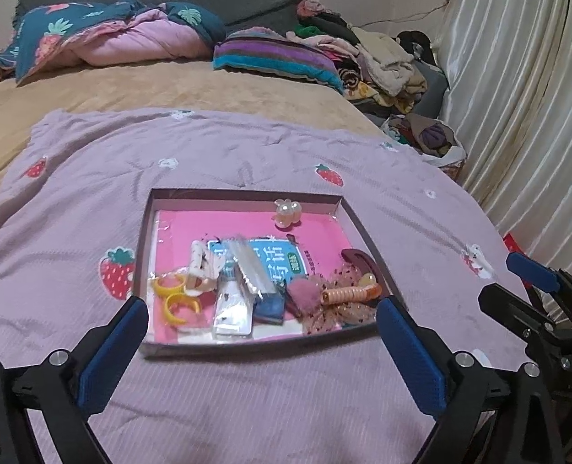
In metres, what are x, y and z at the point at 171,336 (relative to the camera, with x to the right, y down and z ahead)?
(-0.113, 0.107, 0.253)

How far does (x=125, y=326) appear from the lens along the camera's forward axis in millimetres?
84

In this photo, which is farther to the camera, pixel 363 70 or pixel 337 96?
pixel 363 70

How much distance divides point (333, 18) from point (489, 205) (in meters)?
1.622

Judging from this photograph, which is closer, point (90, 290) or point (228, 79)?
point (90, 290)

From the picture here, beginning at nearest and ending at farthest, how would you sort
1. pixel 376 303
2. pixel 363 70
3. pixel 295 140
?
pixel 376 303 → pixel 295 140 → pixel 363 70

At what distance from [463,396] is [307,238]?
0.363 m

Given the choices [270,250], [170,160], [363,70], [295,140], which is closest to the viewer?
[270,250]

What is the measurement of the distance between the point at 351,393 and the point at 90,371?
0.272 m

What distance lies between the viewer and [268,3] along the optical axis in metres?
1.487

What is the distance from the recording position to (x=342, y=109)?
0.972 meters

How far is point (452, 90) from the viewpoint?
1542mm

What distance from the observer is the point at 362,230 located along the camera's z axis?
41.2cm

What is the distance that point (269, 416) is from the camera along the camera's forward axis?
22.4 centimetres

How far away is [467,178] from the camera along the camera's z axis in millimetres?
1515

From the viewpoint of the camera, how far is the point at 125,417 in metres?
0.179

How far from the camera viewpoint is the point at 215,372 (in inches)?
9.39

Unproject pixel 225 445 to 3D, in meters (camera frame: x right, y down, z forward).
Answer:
(-0.048, 0.191, 0.193)

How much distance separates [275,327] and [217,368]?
0.079 metres

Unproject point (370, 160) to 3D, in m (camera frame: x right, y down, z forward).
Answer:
(0.214, -0.175, 0.666)

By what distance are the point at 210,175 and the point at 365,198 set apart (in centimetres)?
29.2

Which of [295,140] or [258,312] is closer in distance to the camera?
[258,312]

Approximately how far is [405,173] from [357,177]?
0.181 m
